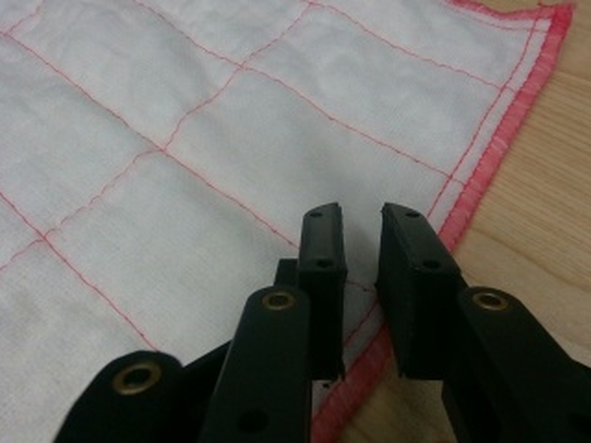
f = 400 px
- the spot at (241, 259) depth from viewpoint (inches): 5
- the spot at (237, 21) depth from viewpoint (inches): 7
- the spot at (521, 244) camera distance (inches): 4
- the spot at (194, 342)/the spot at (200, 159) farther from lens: spot at (200, 159)
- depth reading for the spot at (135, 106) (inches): 6
